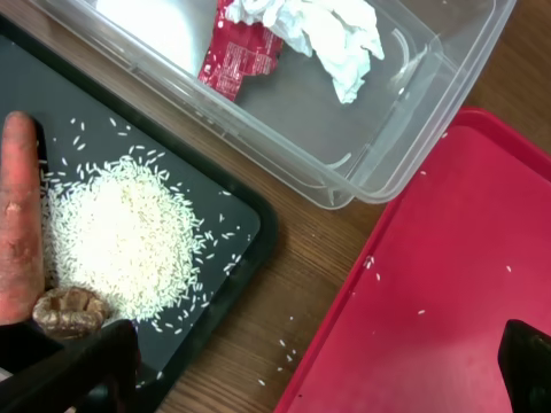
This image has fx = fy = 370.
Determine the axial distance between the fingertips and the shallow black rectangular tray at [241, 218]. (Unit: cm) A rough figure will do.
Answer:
20 centimetres.
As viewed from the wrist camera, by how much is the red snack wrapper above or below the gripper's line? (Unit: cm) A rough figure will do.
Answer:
5 centimetres up.
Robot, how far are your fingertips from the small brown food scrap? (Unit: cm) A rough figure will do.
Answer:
24 centimetres.
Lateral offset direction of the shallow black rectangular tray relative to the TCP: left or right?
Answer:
Left.
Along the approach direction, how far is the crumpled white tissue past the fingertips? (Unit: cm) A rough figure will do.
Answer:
25 centimetres.
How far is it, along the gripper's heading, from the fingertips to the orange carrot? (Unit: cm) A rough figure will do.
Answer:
14 centimetres.
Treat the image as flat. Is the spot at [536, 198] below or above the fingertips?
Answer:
Above.
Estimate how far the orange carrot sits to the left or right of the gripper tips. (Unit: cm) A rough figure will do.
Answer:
21 centimetres left.
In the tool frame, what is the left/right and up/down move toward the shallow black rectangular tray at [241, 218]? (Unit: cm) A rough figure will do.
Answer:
7 centimetres left / 7 centimetres down.
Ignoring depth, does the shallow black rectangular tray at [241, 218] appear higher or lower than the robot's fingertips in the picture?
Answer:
Higher.
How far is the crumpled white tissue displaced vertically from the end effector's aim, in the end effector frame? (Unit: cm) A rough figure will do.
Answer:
7 centimetres up.
